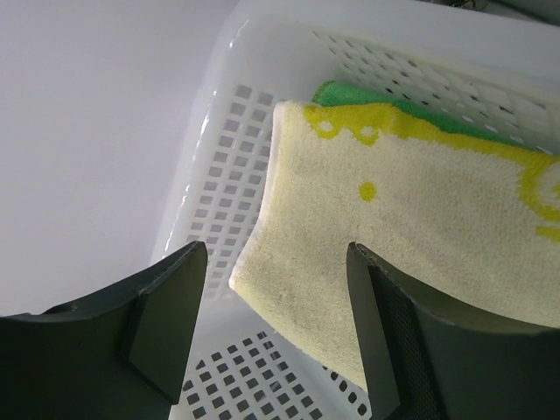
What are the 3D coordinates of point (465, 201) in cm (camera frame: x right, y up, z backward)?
(7.4, 0.3, -13.8)

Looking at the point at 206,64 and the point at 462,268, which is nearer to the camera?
the point at 462,268

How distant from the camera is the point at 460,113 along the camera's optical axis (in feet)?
0.462

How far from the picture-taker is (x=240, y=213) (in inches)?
9.23

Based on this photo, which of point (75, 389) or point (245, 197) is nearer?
point (75, 389)

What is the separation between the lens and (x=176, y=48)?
0.172m

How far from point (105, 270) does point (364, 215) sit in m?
0.197

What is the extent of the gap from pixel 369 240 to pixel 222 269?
0.128 metres

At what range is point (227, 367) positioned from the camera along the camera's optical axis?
9.91 inches

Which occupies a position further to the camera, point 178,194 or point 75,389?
point 178,194

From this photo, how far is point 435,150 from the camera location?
142 mm

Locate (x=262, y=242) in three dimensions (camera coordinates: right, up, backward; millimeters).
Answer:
(-11, -19, -198)

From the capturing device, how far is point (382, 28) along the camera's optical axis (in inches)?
4.49

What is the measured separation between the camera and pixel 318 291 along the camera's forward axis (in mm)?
182

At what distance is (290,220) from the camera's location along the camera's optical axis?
0.189 m

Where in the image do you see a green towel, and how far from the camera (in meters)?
(346, 94), 0.177 meters

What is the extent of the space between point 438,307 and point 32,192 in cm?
20.5

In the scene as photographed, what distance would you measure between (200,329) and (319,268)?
13.6 cm
